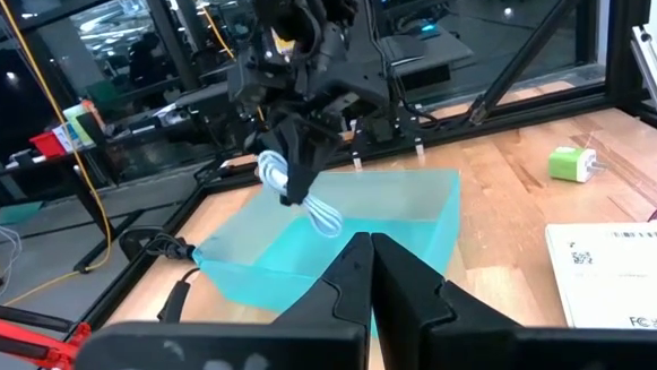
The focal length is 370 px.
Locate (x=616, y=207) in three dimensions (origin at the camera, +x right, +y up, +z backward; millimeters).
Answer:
(294, -23, -368)

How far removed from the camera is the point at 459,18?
9.211ft

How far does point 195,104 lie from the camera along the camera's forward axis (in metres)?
1.016

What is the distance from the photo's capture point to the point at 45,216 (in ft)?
11.985

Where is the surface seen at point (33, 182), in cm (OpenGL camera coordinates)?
(-301.8, 2.3, -371.7)

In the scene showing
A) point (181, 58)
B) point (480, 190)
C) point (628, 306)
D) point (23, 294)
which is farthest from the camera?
point (23, 294)

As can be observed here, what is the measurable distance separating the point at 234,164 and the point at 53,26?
353.6cm

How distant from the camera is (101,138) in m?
2.009

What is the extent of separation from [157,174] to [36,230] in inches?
46.08

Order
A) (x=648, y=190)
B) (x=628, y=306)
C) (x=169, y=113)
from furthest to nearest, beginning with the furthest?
(x=169, y=113) → (x=648, y=190) → (x=628, y=306)

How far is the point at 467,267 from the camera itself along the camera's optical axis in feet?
1.164

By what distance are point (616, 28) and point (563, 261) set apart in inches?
16.34

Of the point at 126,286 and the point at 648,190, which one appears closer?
the point at 648,190

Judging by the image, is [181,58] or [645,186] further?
[181,58]

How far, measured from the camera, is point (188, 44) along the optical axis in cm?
101.8

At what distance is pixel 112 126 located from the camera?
2134mm

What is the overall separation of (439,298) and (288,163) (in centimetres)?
29.4

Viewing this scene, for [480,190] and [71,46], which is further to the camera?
[71,46]

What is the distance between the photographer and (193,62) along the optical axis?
1.029 m

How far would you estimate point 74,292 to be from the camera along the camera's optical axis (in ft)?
7.087

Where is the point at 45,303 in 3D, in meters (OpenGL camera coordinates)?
(-1.680, -0.706, -2.153)

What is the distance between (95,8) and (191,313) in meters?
3.681

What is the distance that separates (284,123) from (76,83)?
389.2cm
